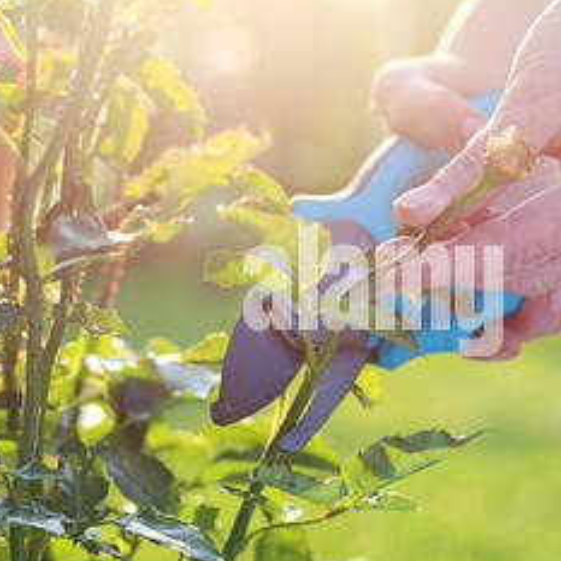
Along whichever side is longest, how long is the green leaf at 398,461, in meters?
0.051 m.
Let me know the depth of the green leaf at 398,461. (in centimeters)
68.9 cm.
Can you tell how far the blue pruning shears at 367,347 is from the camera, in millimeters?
744 mm.
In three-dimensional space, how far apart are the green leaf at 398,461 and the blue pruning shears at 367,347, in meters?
0.069 m.
